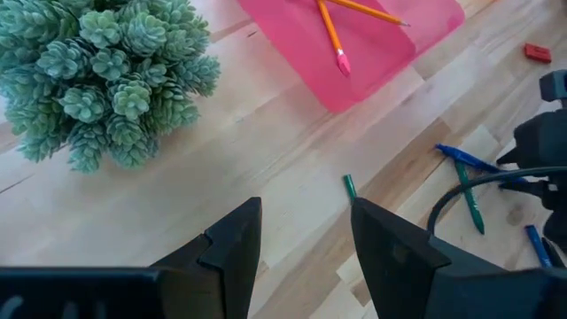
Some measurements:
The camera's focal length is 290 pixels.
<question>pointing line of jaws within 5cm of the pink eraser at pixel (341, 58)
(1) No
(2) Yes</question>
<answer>(1) No</answer>
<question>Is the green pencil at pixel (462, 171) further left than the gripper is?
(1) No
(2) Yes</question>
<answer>(1) No</answer>
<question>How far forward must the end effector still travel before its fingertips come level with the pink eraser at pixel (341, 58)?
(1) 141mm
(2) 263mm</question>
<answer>(2) 263mm</answer>
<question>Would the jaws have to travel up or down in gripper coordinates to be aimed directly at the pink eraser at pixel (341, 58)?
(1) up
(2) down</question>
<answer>(1) up</answer>
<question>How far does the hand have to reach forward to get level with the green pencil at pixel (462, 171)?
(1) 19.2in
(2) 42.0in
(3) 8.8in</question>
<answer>(3) 8.8in</answer>
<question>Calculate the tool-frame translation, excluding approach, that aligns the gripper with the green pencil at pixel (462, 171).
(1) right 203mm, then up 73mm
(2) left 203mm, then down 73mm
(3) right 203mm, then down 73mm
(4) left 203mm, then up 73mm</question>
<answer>(3) right 203mm, then down 73mm</answer>
